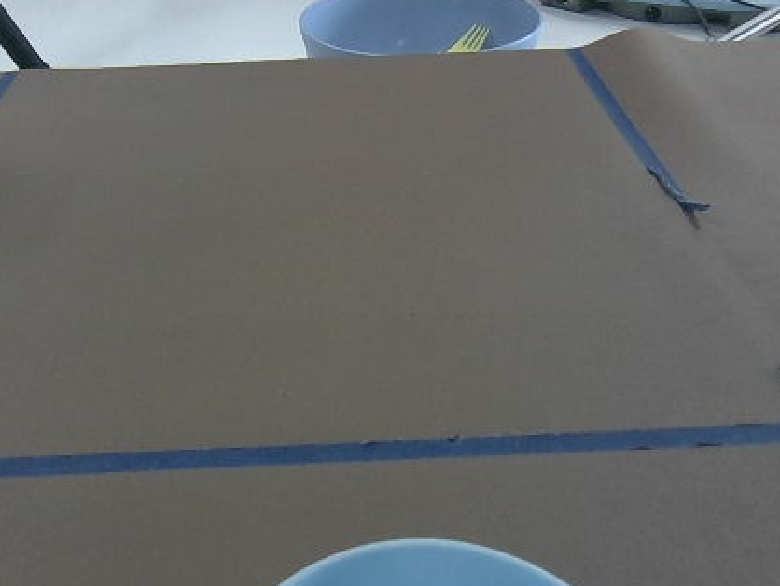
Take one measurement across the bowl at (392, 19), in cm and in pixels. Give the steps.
Physical span ≈ 19.8 cm
Opposite edges: (299, 22), (539, 14)
Span in the image = √((539 − 299)² + (22 − 14)²) = 240 px
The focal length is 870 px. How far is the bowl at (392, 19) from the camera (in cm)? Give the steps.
Distance from the camera = focal length × physical span / span in the image = 870 × 19.8 / 240 = 71.8 cm
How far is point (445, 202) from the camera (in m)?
0.447
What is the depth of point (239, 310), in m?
0.378
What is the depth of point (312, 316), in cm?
37.3
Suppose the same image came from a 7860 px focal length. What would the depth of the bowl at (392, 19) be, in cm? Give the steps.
Distance from the camera = focal length × physical span / span in the image = 7860 × 19.8 / 240 = 648.5 cm
